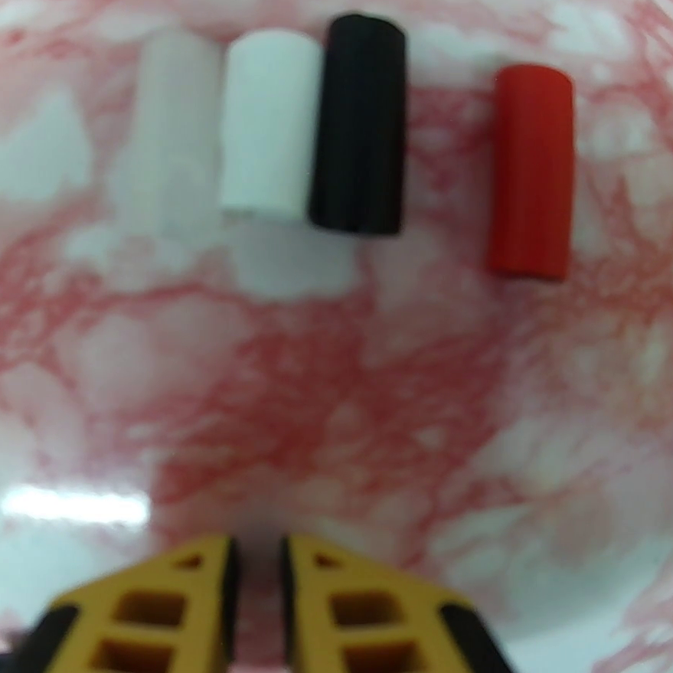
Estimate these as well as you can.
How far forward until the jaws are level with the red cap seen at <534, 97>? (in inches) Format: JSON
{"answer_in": 1.0}

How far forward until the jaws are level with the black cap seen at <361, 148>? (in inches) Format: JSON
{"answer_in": 0.8}

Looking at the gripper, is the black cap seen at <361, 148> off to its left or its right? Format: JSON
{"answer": "right"}

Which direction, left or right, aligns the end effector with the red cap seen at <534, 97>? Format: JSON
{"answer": "right"}

